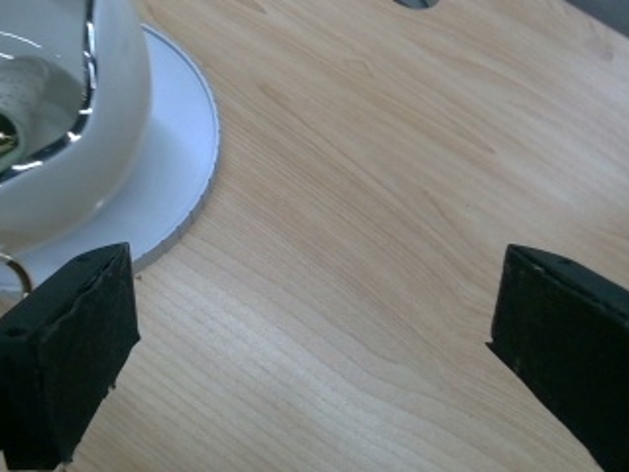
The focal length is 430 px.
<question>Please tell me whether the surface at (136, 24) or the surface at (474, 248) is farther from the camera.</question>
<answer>surface at (474, 248)</answer>
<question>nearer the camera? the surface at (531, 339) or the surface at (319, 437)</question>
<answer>surface at (531, 339)</answer>
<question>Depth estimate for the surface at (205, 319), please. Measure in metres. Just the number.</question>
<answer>0.199</answer>
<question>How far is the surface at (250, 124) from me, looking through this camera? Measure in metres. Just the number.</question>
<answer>0.246</answer>
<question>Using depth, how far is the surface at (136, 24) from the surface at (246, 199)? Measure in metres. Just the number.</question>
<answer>0.103</answer>
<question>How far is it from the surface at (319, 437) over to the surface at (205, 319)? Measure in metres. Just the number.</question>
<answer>0.074</answer>
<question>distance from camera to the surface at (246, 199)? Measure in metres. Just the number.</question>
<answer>0.227</answer>
